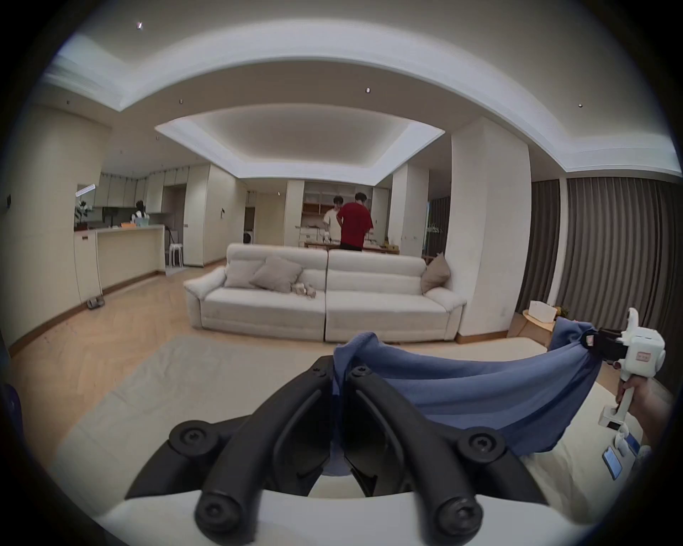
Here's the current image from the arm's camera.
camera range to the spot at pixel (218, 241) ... 437.4 centimeters
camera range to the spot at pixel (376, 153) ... 355.9 centimeters
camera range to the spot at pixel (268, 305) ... 156.6 centimeters
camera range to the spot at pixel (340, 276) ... 213.7 centimeters
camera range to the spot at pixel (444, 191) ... 465.1 centimeters
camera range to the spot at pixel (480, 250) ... 155.4 centimeters
